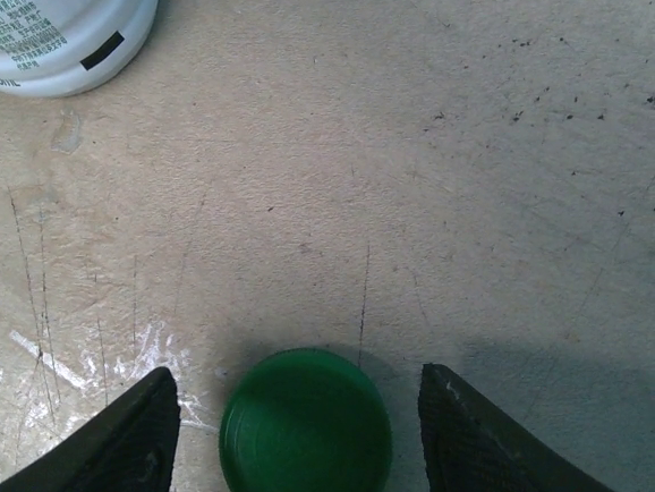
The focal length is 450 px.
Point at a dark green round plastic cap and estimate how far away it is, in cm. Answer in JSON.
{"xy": [306, 448], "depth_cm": 9.9}
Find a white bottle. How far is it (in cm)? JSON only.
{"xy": [32, 32], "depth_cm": 10.5}
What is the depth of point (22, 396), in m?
0.115
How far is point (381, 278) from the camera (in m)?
0.116
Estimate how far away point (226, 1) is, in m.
0.136
